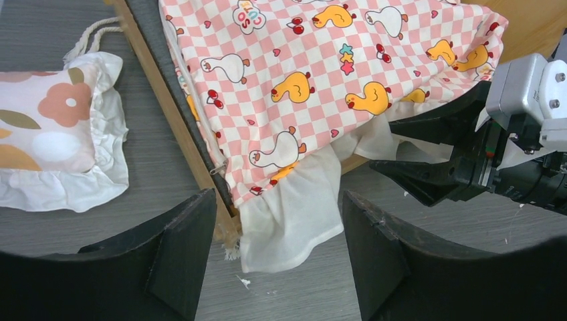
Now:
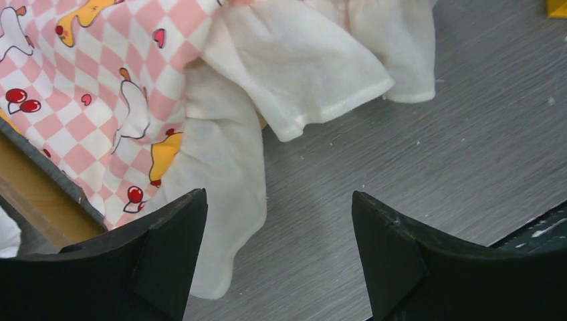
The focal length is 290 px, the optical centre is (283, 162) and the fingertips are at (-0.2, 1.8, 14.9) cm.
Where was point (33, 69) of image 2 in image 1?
[228, 86]
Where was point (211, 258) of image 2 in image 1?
[295, 239]
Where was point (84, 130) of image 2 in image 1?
[244, 134]
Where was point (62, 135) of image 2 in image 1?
[233, 131]
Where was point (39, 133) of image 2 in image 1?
[220, 122]
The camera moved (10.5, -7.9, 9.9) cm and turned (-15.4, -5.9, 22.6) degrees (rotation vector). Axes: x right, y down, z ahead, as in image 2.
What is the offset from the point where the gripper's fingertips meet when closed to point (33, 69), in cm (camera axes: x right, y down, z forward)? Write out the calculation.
Same point in image 1: (228, 86)
Lens distortion: small
Corrected for the turn = (228, 86) rotated by (15.4, 5.9, -22.6) degrees = (211, 24)
Disparity in x = 211 − 33 = 178 px
Pixels from centre = 211 − 283 = -72 px
Depth = (focal length × move right − pixels from centre × move ahead) ÷ disparity = (290 × 10.5 − (-72) × 9.9) ÷ 178 = (3045 − (-712.8)) ÷ 178 = 3757.8 ÷ 178 = 21.1 cm
Right of the camera ≈ -18.4 cm
Down from the camera ≈ -6.9 cm
From the fingertips = (right, down, depth) − fingertips = (-18.4, -6.9, 21.1) − (-0.2, 1.8, 14.9) = (-18.2, -8.7, 6.2) cm
If I closed now, would that point be between the fingertips? no
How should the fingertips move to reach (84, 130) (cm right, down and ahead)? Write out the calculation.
Same point in image 1: (244, 134)
Lens distortion: small
Corrected for the turn = (244, 134) rotated by (15.4, 5.9, -22.6) degrees = (248, 67)
Disparity in x = 248 − 84 = 164 px
Pixels from centre = 248 − 283 = -35 px
Depth = (focal length × move right − pixels from centre × move ahead) ÷ disparity = (290 × 10.5 − (-35) × 9.9) ÷ 164 = (3045 − (-346.5)) ÷ 164 = 3391.5 ÷ 164 = 20.7 cm
Right of the camera ≈ -14.4 cm
Down from the camera ≈ -2.3 cm
From the fingertips = (right, down, depth) − fingertips = (-14.4, -2.3, 20.7) − (-0.2, 1.8, 14.9) = (-14.2, -4.1, 5.8) cm
If I closed now, would that point be between the fingertips? no
